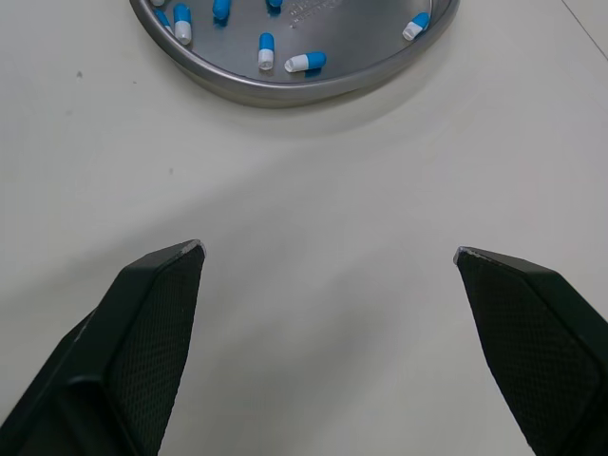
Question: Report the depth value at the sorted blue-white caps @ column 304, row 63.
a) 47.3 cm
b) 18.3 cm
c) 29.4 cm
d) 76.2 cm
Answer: b) 18.3 cm

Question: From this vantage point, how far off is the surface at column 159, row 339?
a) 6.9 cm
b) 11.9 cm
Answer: a) 6.9 cm

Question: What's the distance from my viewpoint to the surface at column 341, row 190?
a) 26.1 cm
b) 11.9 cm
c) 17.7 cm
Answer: c) 17.7 cm

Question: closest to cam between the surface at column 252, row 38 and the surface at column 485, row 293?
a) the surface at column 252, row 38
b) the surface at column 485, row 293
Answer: b) the surface at column 485, row 293

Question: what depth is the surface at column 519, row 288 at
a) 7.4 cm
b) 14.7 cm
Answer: a) 7.4 cm

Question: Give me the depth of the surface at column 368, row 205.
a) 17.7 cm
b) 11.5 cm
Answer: a) 17.7 cm

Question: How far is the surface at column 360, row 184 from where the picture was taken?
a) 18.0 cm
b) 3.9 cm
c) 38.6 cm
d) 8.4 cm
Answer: a) 18.0 cm

